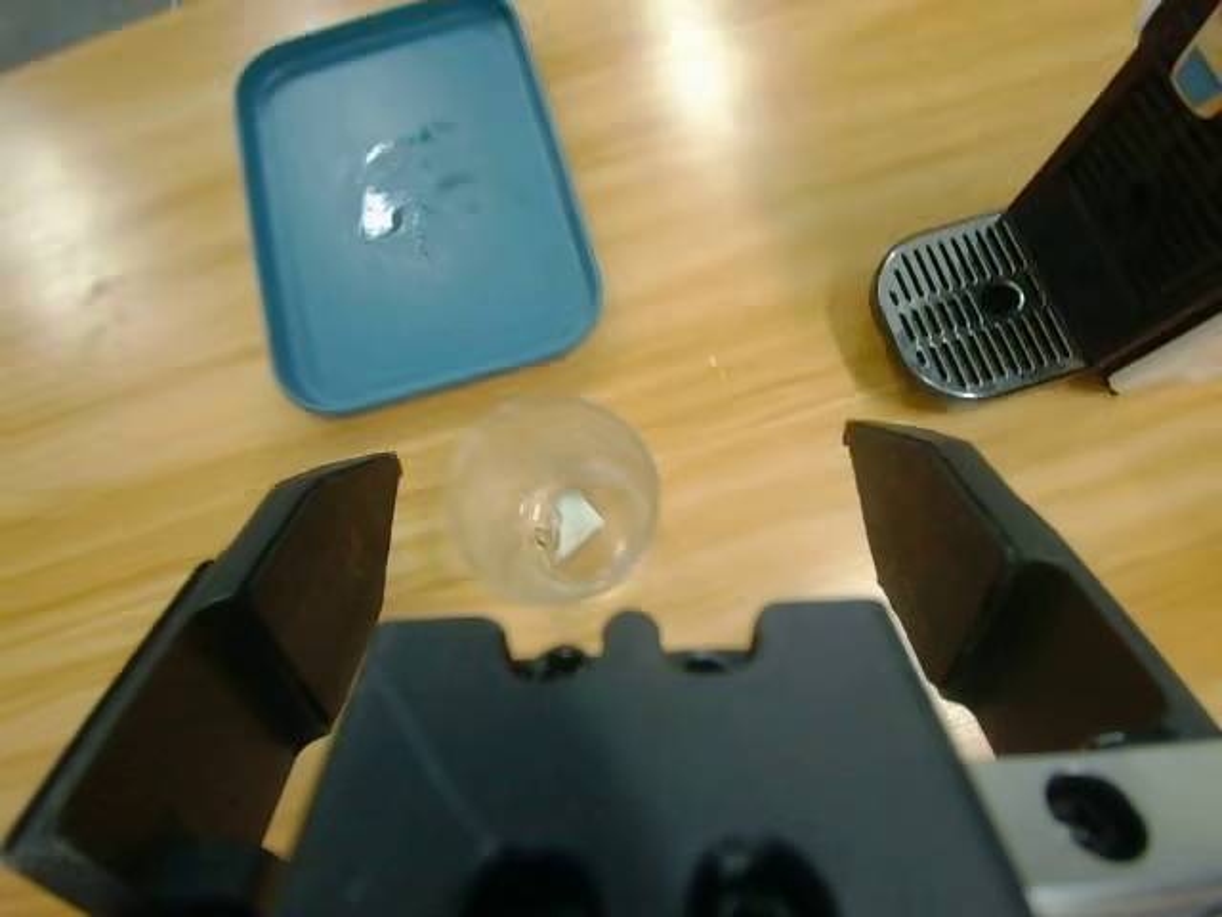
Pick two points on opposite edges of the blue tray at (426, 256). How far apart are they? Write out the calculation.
Physical span ≈ 17.2 cm
Edges: (255, 242), (562, 159)
Apparent span = √((562 − 255)² + (242 − 159)²) = 318 px
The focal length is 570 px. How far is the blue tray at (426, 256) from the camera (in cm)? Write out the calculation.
Depth = focal length × physical span ÷ apparent span = 570 × 17.2 ÷ 318 = 30.8 cm
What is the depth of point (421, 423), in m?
0.286
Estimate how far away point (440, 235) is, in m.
0.304
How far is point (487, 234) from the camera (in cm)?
30.2
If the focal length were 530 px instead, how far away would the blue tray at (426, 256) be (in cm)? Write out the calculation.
Depth = focal length × physical span ÷ apparent span = 530 × 17.2 ÷ 318 = 28.7 cm
